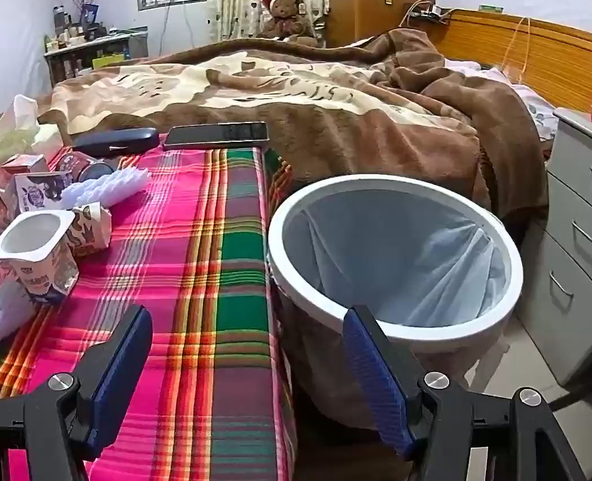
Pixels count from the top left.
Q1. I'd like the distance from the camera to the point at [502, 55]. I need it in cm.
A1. 114.7

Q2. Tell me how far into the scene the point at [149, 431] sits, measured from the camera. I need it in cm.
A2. 15.7

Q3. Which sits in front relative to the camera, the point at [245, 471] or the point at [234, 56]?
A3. point at [245, 471]

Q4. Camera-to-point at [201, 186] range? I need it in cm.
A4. 38.2

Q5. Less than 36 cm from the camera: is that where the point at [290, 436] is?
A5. Yes.

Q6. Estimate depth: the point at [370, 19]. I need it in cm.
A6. 172.8

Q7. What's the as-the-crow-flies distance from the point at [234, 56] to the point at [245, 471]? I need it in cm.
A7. 162.2

